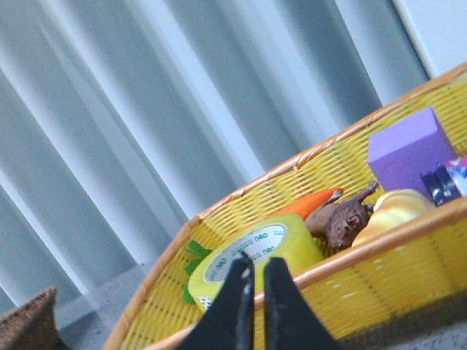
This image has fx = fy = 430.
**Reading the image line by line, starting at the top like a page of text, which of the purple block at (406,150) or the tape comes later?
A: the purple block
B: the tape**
B: the tape

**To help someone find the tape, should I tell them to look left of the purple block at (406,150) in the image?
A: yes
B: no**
A: yes

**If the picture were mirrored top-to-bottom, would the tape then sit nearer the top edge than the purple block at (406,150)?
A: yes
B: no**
A: yes

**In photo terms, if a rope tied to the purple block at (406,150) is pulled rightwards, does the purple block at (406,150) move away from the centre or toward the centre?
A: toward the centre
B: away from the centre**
B: away from the centre

